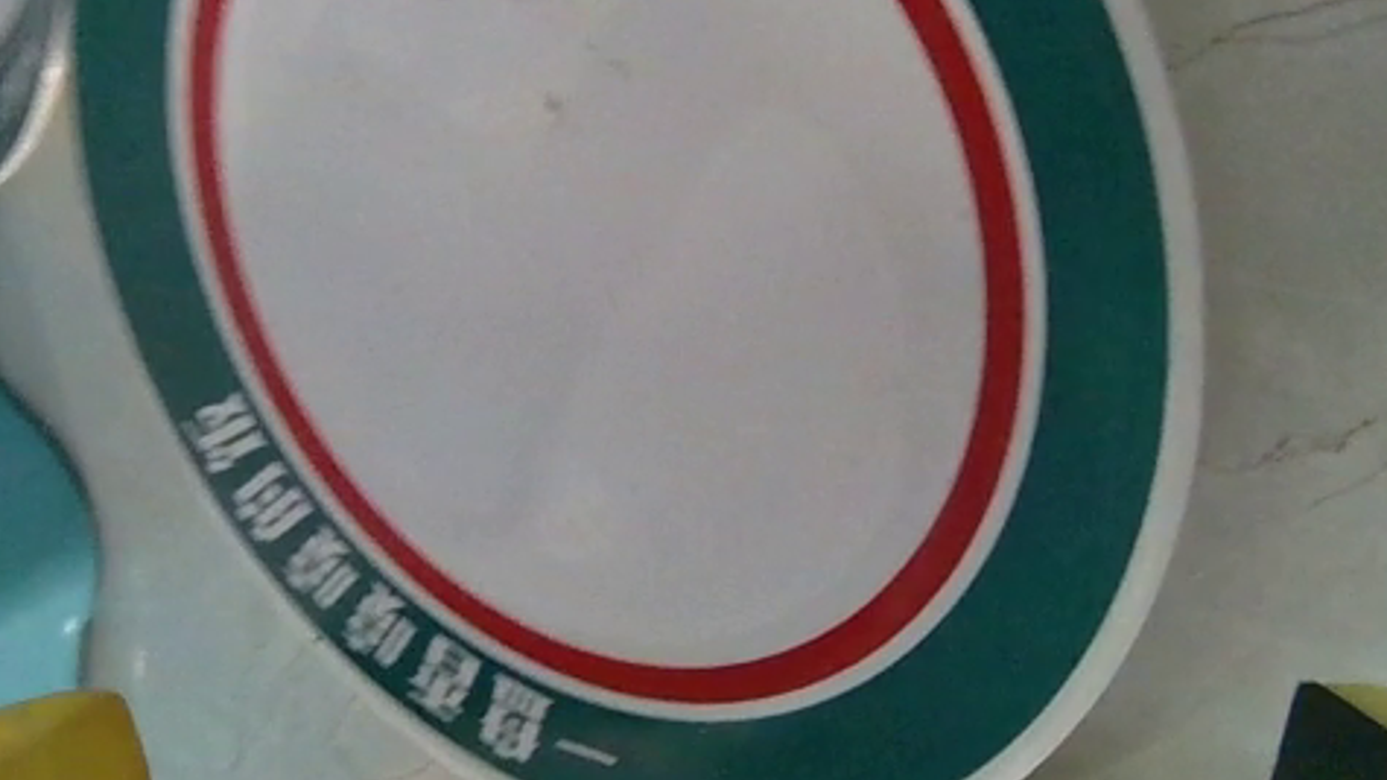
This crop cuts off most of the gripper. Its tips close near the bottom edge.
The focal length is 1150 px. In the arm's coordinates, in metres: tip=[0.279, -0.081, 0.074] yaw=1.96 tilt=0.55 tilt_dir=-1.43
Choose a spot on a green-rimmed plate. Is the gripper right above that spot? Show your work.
Green-rimmed plate: pixel (638, 179)
Where the gripper would land: (943, 481)
Error right in the image ≈ -0.045 m
Error up in the image ≈ 0.032 m
Image right, in the arm's axes = (cos(yaw), sin(yaw)) = (cos(1.96), sin(1.96)) = (-0.379, 0.925)
Image up, in the arm's axes = (-sin(yaw), cos(yaw)) = (-0.925, -0.379)
Move = error right × image right + error up × image up = -0.045 × (-0.379, 0.925) + 0.032 × (-0.925, -0.379) = (-0.013, -0.054) m
New position = tip + move = (0.279, -0.081) + (-0.013, -0.054) = (0.266, -0.135) m
Length of the move = √((-0.013)² + (-0.054)²) = 0.056 m
Lined up (within 0.02 m)? 0.056 ≥ 0.02, so no
